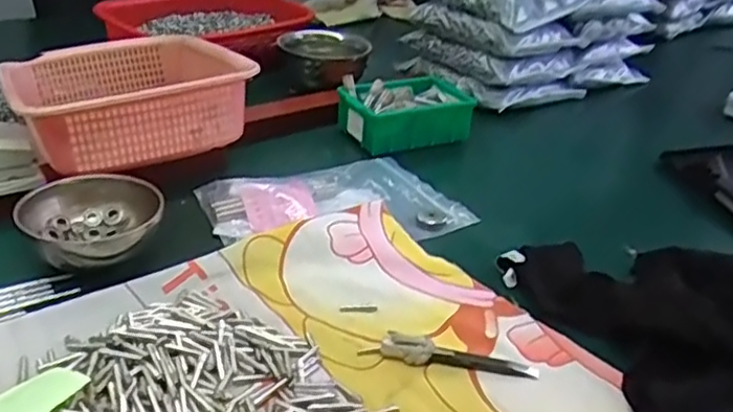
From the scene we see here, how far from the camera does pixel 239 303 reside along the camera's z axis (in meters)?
0.523

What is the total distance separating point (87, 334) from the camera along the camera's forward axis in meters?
0.478

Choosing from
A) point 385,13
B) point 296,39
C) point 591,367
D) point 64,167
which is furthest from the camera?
point 385,13

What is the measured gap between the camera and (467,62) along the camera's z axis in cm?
91.5

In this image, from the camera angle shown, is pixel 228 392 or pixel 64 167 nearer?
pixel 228 392

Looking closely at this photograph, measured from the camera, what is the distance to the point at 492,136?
93.7 cm

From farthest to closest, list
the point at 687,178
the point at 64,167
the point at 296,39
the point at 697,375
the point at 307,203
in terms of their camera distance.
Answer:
the point at 296,39, the point at 687,178, the point at 307,203, the point at 64,167, the point at 697,375

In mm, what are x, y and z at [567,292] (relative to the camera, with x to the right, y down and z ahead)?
(157, 67, 538)

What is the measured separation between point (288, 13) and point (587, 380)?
28.55 inches

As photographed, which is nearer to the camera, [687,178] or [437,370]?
[437,370]

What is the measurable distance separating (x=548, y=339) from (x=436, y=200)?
0.222 metres

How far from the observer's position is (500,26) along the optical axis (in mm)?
864

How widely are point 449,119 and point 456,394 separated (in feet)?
1.340

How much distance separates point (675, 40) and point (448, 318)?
979 millimetres

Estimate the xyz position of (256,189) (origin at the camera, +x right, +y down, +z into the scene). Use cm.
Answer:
(-10.5, -1.5, 65.1)

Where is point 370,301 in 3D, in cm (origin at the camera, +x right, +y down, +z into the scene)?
(0.3, 7.5, 53.8)

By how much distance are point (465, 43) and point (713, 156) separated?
33.3 centimetres

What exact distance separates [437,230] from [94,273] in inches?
11.77

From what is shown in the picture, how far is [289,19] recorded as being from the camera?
1.019m

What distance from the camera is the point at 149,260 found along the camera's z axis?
586mm

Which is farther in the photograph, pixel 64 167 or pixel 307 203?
pixel 307 203

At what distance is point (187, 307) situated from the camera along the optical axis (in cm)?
50.7

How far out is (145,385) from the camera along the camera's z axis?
42.7 cm
